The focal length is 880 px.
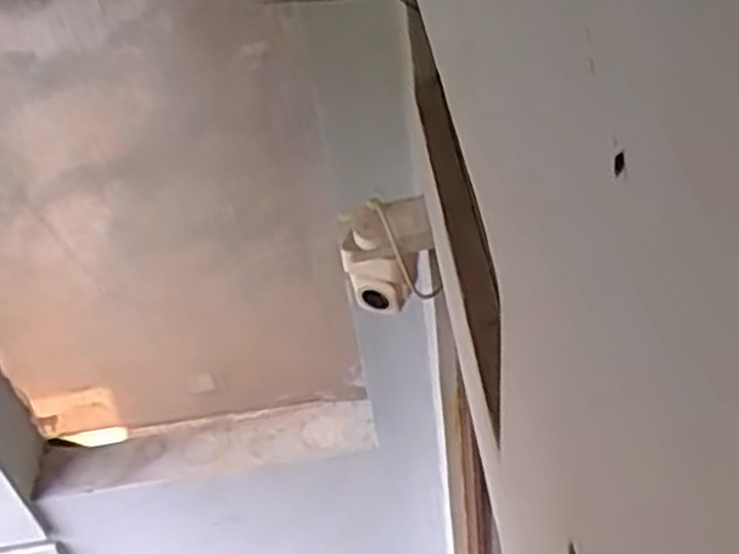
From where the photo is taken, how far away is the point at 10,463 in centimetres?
149.1

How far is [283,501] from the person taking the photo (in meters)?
1.548

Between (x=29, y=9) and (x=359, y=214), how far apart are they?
1.556 metres

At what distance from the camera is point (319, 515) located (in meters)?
1.543

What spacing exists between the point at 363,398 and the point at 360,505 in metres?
0.191

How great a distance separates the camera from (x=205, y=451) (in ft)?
5.118

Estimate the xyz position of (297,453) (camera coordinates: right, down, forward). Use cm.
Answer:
(-12.7, 31.1, 154.7)

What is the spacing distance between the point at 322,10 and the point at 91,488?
3.417ft

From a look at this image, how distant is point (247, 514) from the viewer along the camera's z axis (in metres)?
1.551

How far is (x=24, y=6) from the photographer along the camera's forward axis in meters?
2.203

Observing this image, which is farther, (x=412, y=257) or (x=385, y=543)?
(x=385, y=543)

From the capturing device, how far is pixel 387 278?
974mm

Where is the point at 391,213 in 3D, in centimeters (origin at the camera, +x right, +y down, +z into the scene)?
(2.4, -6.8, 96.6)

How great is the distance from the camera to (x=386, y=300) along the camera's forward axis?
1001 millimetres

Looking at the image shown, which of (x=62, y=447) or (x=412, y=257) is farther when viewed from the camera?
(x=62, y=447)

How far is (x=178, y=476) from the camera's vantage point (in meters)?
1.558

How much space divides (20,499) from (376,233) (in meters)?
0.922

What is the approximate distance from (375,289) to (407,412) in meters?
0.578

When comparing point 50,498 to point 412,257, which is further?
point 50,498

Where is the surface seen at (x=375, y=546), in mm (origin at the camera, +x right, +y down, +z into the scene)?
(10, 475, 1534)

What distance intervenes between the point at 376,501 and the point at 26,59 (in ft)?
4.927
